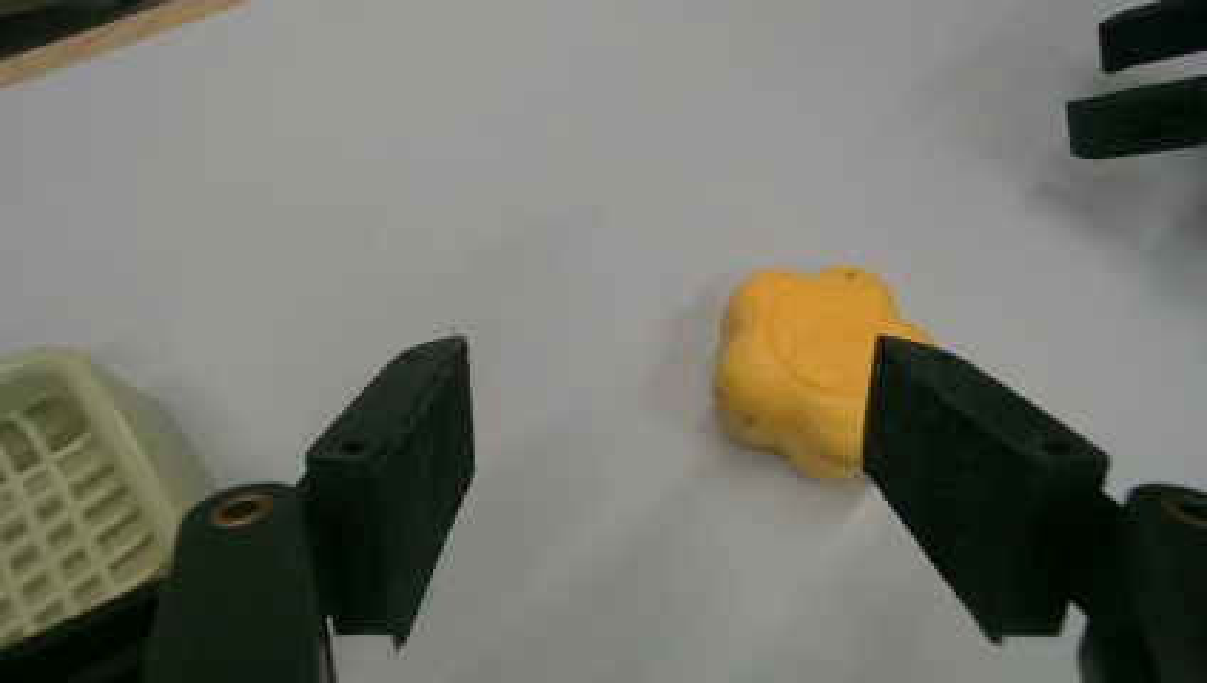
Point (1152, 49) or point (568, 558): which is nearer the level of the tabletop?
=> Point (568, 558)
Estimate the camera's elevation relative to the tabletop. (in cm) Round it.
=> Approx. 18 cm
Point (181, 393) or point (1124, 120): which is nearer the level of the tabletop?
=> Point (181, 393)
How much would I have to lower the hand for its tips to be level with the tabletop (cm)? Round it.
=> Approx. 8 cm
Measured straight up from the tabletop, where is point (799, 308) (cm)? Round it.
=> Approx. 3 cm
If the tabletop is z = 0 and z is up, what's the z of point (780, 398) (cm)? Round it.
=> Approx. 3 cm
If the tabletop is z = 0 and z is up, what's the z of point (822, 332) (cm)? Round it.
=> Approx. 3 cm
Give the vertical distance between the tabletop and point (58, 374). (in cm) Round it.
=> Approx. 3 cm
